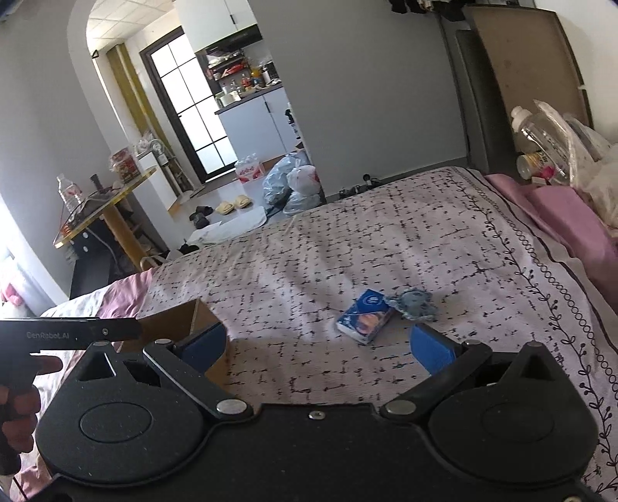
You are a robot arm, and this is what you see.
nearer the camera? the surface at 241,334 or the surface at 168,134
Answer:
the surface at 241,334
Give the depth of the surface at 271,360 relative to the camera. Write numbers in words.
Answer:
thirty-seven centimetres
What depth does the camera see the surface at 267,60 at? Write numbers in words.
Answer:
two hundred forty-one centimetres
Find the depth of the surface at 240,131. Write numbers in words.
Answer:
two hundred fifty-two centimetres
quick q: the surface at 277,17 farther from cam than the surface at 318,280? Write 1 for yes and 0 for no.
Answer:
1
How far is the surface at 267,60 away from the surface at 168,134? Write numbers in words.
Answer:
one hundred forty-three centimetres
